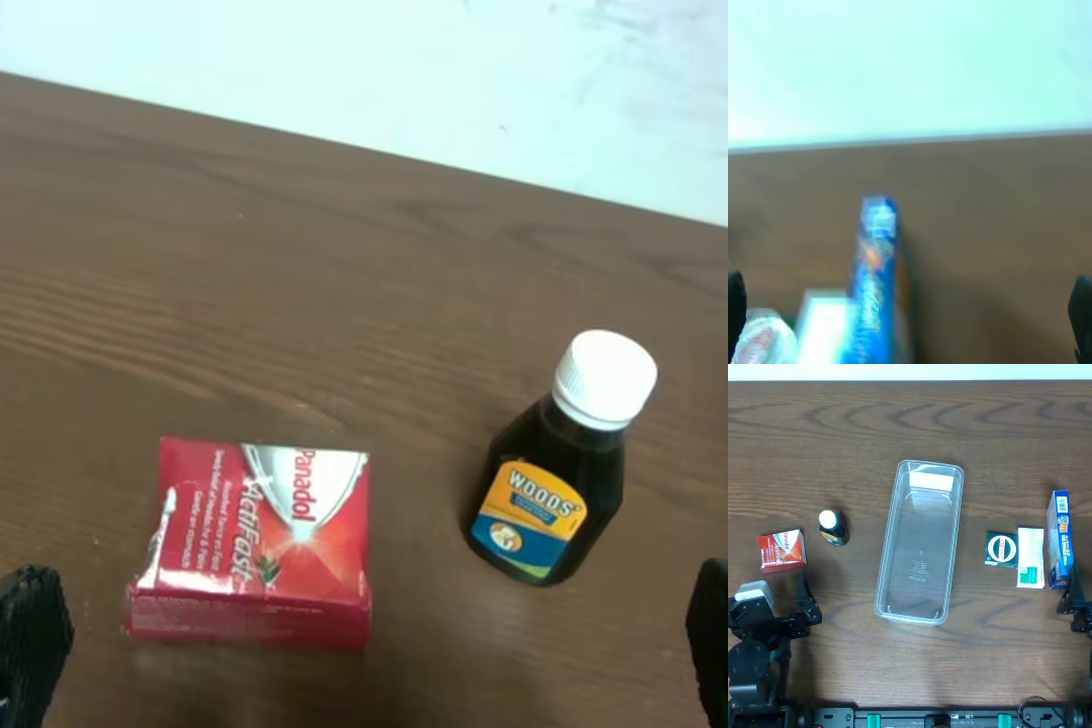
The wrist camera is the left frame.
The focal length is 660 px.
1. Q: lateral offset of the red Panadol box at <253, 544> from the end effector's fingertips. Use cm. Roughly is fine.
Around 4 cm to the left.
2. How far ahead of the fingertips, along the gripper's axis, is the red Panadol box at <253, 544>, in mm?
Looks like 113 mm.
